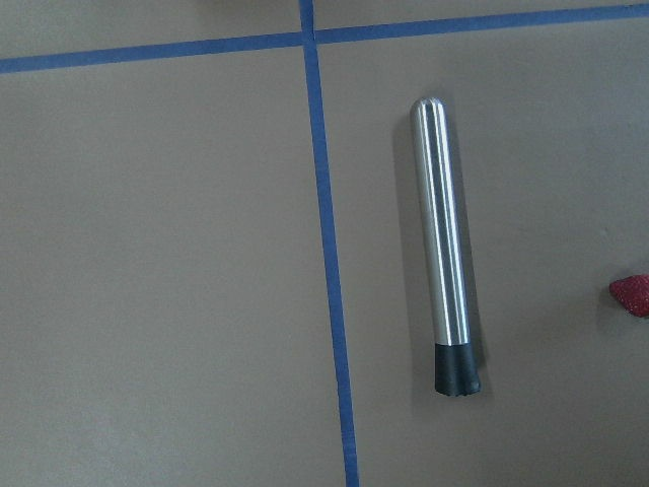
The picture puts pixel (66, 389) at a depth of 343 mm.
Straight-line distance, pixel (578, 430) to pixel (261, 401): 240 mm.
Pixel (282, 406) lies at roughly 348 mm from the camera.
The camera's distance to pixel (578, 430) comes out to 356 mm.
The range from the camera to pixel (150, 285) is 342 mm.
